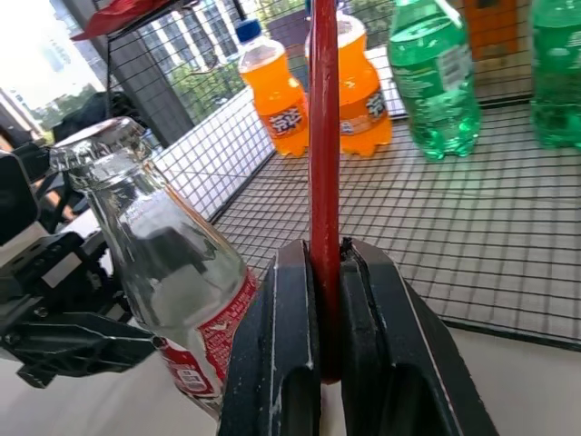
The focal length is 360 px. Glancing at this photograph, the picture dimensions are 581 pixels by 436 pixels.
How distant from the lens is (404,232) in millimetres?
273

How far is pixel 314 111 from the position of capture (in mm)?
79

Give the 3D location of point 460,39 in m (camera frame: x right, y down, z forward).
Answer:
(0.126, -0.129, 0.255)

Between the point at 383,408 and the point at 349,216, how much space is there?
0.837 feet

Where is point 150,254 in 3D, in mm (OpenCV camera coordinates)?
(-52, 14, 138)

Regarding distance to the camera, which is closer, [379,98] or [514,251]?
[514,251]

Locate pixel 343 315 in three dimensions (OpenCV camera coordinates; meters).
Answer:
(0.011, 0.019, 0.070)

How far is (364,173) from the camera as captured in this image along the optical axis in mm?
350

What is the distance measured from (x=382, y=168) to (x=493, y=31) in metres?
0.159

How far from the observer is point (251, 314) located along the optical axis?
0.068 metres

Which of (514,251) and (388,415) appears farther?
(514,251)

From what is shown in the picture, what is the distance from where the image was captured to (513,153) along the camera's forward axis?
0.290 m

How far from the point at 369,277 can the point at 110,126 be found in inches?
4.50

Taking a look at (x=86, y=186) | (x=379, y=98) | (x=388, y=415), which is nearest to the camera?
(x=388, y=415)

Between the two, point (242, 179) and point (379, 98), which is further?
point (242, 179)

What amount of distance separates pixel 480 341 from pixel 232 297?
0.136 m

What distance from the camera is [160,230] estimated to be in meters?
0.139

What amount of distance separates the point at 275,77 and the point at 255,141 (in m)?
0.137

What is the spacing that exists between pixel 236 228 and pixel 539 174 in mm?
262

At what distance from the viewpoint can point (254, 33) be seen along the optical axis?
377 millimetres

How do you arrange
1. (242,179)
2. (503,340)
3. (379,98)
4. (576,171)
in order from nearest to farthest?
(503,340)
(576,171)
(379,98)
(242,179)

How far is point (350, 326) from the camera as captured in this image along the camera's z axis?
0.211ft

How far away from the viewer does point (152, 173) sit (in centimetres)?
14.1
